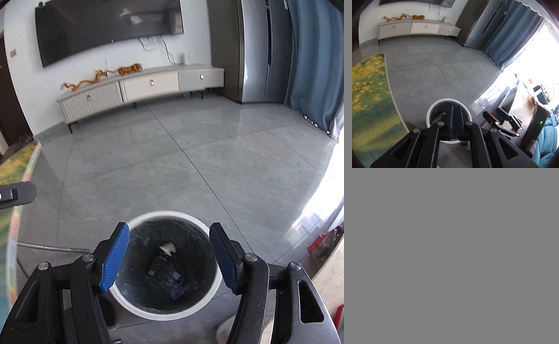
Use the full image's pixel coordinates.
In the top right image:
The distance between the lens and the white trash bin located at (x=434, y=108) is 40.4 cm.
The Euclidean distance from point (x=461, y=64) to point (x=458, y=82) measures 42.8 cm.
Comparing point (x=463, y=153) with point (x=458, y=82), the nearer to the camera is point (x=463, y=153).
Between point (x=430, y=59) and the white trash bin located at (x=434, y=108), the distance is 81.3 cm.
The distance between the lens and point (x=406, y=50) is 92.9 cm.
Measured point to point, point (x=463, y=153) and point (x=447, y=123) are 65.4 cm apart.
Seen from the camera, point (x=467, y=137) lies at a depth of 6.5 cm.
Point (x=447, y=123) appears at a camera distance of 8.0 cm.
